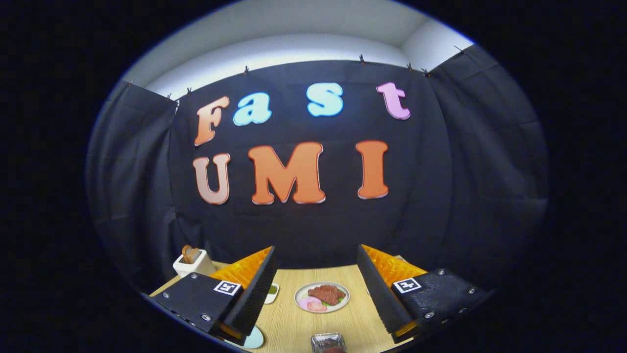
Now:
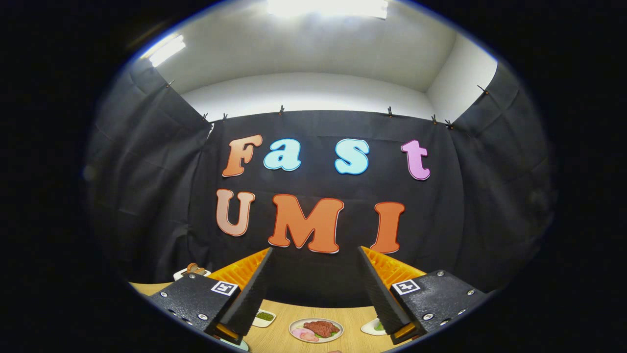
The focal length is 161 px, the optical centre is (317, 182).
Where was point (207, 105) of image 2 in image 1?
[171, 87]
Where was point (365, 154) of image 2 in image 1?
[339, 95]
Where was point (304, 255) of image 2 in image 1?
[291, 208]
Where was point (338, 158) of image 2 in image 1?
[310, 101]
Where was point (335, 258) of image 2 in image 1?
[323, 207]
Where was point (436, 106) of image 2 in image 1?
[412, 58]
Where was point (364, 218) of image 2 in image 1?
[346, 159]
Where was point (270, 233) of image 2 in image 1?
[252, 191]
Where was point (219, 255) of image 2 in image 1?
[211, 229]
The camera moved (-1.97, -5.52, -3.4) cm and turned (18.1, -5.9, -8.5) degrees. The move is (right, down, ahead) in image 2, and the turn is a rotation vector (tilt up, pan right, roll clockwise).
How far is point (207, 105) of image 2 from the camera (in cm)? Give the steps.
Match in image 1: (171, 87)
Lens distortion: too large to triangulate
Estimated depth ~ 134.2 cm
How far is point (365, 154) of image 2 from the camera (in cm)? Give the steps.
Match in image 1: (339, 95)
Lens distortion: too large to triangulate
Estimated depth ~ 82.7 cm
